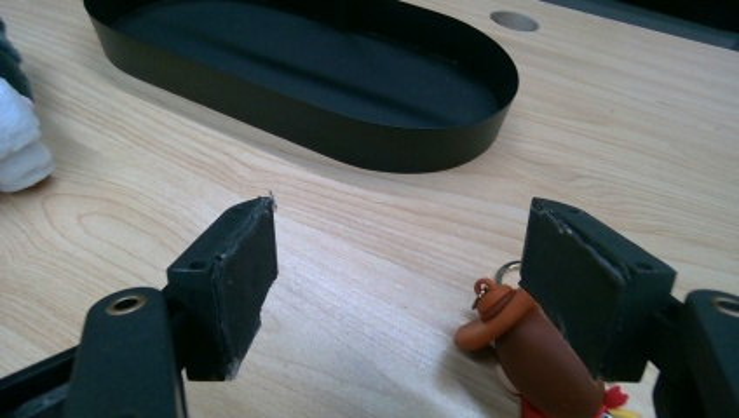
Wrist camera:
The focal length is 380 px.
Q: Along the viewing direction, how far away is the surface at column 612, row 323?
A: I'd estimate 0.069 metres.
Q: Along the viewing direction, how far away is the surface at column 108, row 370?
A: I'd estimate 0.051 metres.
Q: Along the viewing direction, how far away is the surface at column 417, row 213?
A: I'd estimate 0.186 metres.
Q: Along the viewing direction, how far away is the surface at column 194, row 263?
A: I'd estimate 0.070 metres.
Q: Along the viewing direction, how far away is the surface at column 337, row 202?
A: I'd estimate 0.185 metres.
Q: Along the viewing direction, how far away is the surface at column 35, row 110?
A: I'd estimate 0.208 metres.
